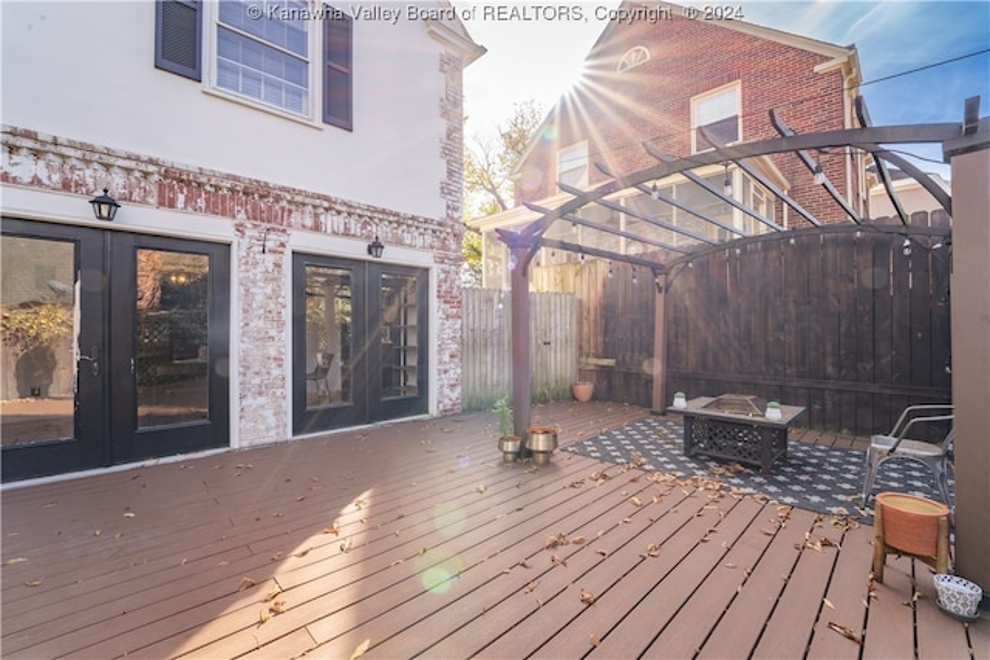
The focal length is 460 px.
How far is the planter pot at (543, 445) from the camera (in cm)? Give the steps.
Opposite edges: (542, 426), (542, 465)
Real span ≈ 37.3 cm
Apparent span = 465 - 426 = 39 px
Distance = focal length × real span / apparent span = 460 × 37.3 / 39 = 439.9 cm
